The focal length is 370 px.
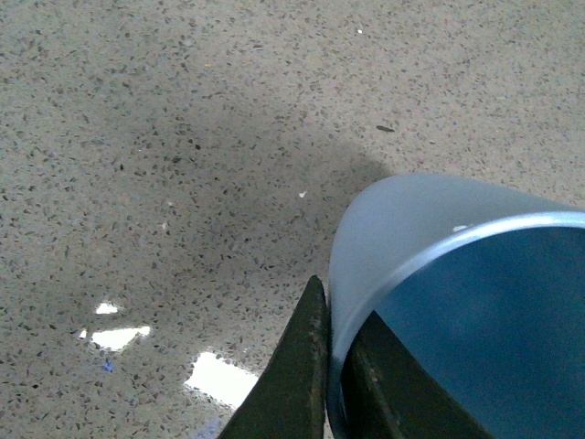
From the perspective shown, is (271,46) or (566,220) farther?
(271,46)

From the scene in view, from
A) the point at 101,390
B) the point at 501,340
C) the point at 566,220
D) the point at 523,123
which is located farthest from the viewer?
the point at 523,123

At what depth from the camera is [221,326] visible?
6.67 inches

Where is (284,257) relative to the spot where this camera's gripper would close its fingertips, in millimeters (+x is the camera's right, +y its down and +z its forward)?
(-13, -5, 79)

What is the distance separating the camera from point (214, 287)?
16.9 cm

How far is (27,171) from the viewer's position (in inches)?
5.84

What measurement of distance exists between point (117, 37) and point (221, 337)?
0.144m

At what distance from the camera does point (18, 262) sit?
14.6cm

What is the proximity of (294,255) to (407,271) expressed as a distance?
11.8 cm

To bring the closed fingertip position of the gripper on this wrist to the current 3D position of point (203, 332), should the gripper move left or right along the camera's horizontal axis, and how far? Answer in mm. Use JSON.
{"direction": "left", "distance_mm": 50}

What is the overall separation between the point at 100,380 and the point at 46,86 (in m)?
0.126

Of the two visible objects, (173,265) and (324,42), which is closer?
(173,265)

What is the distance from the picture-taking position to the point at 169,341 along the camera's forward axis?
162 mm

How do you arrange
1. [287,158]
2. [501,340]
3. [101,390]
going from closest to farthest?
1. [501,340]
2. [101,390]
3. [287,158]

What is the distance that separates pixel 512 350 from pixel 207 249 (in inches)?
5.05

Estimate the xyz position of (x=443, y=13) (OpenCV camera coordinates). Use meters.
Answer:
(0.094, -0.131, 0.224)

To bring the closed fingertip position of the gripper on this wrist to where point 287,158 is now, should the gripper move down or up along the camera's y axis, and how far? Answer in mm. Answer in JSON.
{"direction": "up", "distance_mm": 55}

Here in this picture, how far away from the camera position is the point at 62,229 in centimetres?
15.1

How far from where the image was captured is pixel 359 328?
2.97 inches

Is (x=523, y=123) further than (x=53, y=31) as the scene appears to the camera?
Yes

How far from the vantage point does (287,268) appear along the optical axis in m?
0.181

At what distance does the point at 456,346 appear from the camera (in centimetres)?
13.7

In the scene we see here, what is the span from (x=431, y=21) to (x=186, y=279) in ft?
0.680

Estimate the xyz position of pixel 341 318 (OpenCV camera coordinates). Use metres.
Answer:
(0.010, 0.019, 0.075)

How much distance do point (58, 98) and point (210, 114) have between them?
0.064m

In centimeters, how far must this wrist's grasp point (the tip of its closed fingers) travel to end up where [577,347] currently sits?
7.9

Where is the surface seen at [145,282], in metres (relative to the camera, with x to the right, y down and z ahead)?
(-0.064, 0.025, 0.160)
